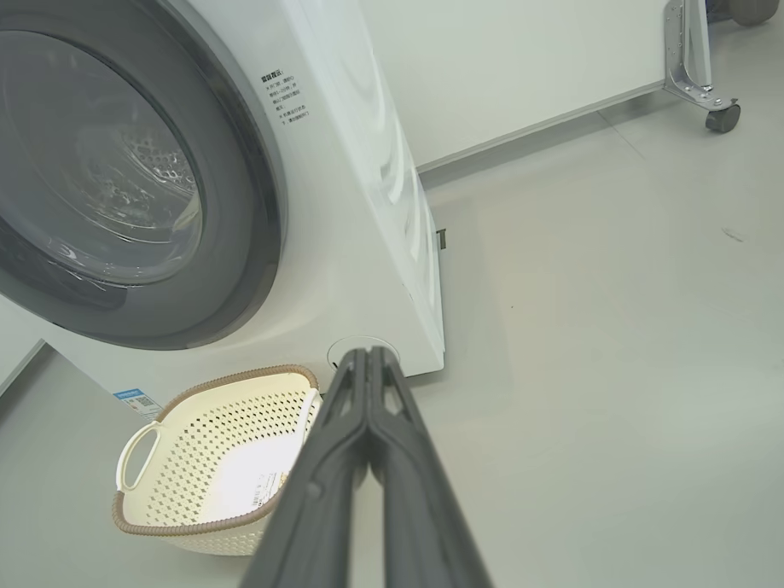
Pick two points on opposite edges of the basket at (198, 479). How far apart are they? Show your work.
Real size: about 23.8 cm
Edges: (170, 543), (246, 372)
Apparent size = sqrt((246 - 170)^2 + (543 - 372)^2) = 187 px
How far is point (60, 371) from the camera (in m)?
1.273
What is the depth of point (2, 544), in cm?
79.9
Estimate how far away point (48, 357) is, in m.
1.404
